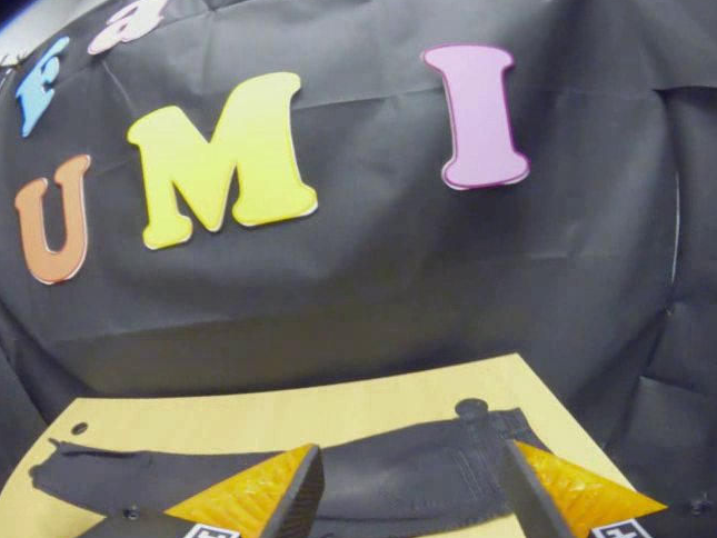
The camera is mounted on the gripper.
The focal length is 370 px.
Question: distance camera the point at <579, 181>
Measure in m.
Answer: Around 0.56 m.

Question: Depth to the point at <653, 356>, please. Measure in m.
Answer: The point at <653, 356> sits about 0.60 m away.

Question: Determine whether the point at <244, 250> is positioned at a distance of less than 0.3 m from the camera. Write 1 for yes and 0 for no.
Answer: 0

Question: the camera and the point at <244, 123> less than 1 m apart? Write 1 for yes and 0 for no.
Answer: 1

